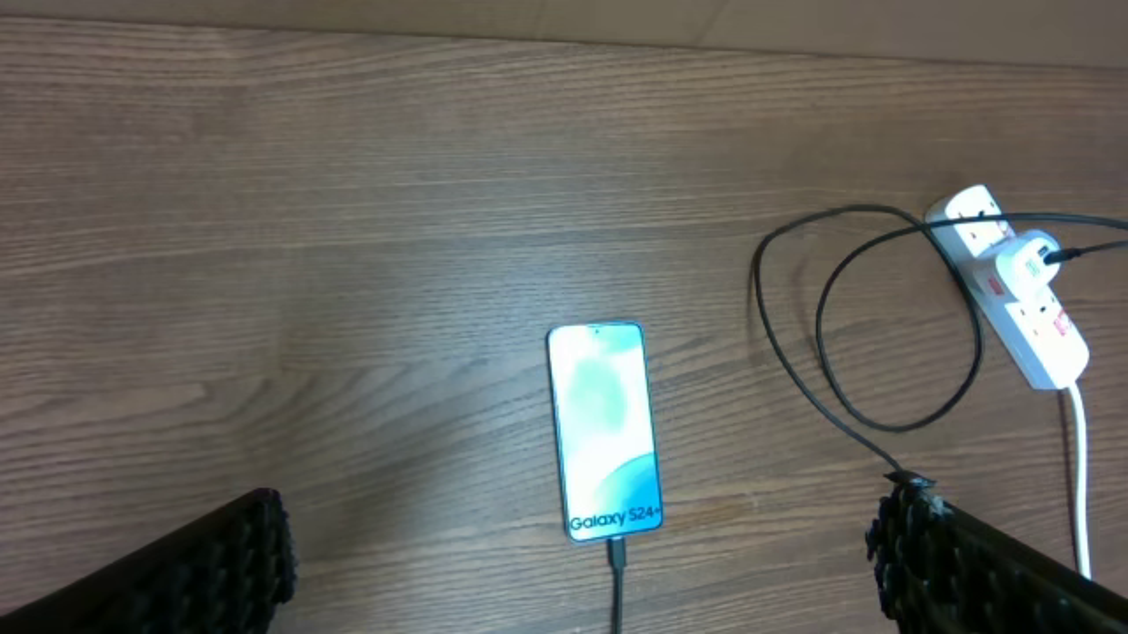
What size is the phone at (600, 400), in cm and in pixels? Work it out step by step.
True size ≈ 15.8 cm
Edge pixels: (592, 324), (616, 536)
Size in pixels = √((616 - 592)² + (536 - 324)²) = 213 px
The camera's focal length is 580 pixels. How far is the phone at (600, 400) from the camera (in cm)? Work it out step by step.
Depth = focal length × true size / size in pixels = 580 × 15.8 / 213 = 43.0 cm
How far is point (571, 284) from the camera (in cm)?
44.8
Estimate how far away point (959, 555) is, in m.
0.077
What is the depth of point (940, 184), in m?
0.557
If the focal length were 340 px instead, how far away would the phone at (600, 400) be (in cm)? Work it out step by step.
Depth = focal length × true size / size in pixels = 340 × 15.8 / 213 = 25.2 cm
